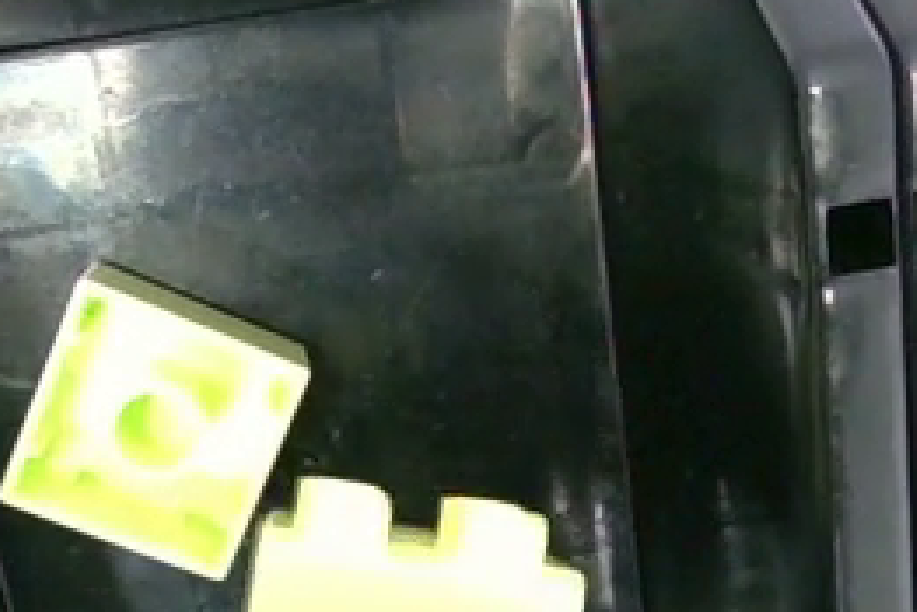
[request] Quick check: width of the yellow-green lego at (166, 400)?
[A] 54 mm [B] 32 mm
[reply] [B] 32 mm
